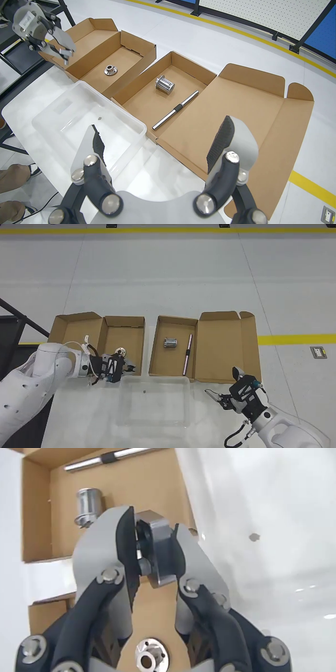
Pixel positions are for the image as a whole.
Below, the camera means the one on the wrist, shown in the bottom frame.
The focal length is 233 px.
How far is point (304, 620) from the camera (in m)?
0.266
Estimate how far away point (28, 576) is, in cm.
48.7
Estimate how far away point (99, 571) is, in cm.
10.5
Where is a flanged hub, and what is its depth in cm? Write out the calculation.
Pixel: (150, 656)
Edge pixels: (135, 657), (169, 657)
Size in pixels = 169 - 135 = 34 px
Real size ≈ 5.0 cm
Depth = focal length · real size / size in pixels = 233 · 5.0 / 34 = 34.3 cm
